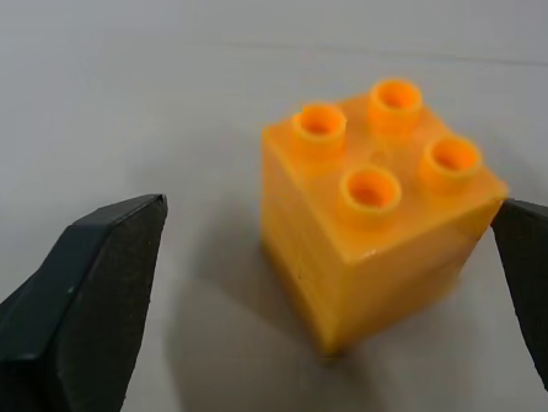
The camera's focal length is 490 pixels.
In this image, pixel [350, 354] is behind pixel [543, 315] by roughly 2 centimetres.
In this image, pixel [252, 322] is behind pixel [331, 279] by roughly 2 centimetres.
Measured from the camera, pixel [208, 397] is 10 centimetres away.
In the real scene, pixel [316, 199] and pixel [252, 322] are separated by 4 centimetres, point to point.
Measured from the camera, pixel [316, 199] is 8 centimetres away.
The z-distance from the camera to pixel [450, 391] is 9 centimetres.
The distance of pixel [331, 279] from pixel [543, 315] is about 4 centimetres.
